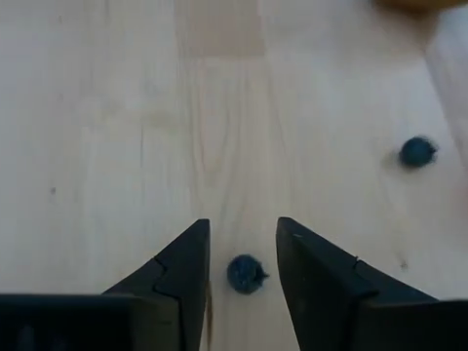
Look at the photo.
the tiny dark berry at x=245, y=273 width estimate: 1.5 centimetres
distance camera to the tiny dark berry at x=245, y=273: 12.6 centimetres
